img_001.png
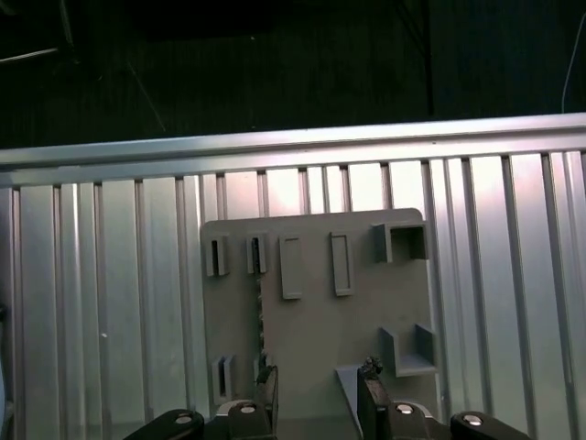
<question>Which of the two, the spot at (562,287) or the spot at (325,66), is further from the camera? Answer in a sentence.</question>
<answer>Depth comparison of the spot at (562,287) and the spot at (325,66): the farther is the spot at (325,66).</answer>
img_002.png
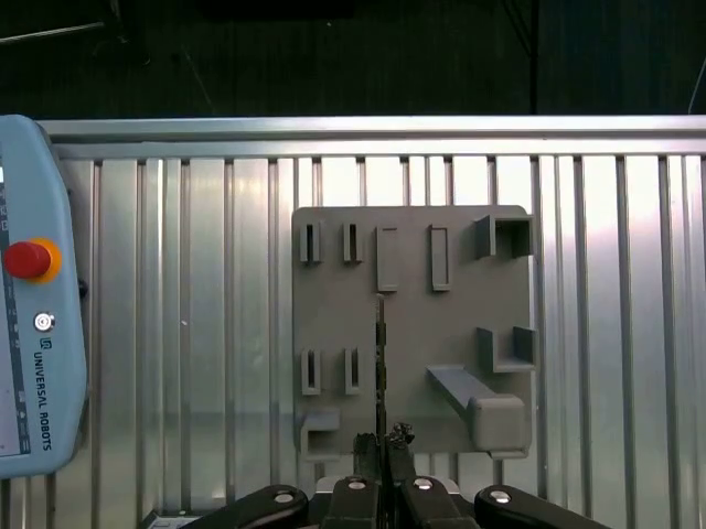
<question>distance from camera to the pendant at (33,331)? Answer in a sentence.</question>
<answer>From the viewpoint of this photo, the pendant at (33,331) is 13.7 in away.</answer>
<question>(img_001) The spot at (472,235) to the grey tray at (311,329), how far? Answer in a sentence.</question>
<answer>The direct distance between the spot at (472,235) and the grey tray at (311,329) works out to 7.0 in.</answer>
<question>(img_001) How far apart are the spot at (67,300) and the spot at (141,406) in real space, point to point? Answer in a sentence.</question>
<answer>The 3D distance between the spot at (67,300) and the spot at (141,406) comes to 4.8 in.</answer>
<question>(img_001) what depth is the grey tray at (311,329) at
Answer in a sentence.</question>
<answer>The z-distance from the camera to the grey tray at (311,329) is 13.1 in.</answer>
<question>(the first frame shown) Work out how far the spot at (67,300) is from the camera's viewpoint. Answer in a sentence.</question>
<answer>The range from the camera to the spot at (67,300) is 13.4 in.</answer>
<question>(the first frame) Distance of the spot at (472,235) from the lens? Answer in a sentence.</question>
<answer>The spot at (472,235) is at a depth of 13.7 in.</answer>
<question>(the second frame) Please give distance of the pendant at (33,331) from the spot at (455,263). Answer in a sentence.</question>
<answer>Measured point to point, the pendant at (33,331) and the spot at (455,263) are 13.9 in apart.</answer>
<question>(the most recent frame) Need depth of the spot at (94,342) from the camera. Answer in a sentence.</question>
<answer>Measured from the camera, the spot at (94,342) is 15.1 in away.</answer>
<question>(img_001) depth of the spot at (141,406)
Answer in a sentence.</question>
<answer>Relative to the camera, the spot at (141,406) sits at a depth of 13.2 in.</answer>
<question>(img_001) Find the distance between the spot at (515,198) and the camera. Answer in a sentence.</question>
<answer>The range from the camera to the spot at (515,198) is 13.7 in.</answer>
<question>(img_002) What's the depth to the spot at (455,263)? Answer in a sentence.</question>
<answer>The camera is separated from the spot at (455,263) by 15.1 in.</answer>
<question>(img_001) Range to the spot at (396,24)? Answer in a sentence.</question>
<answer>Relative to the camera, the spot at (396,24) sits at a depth of 46.2 in.</answer>
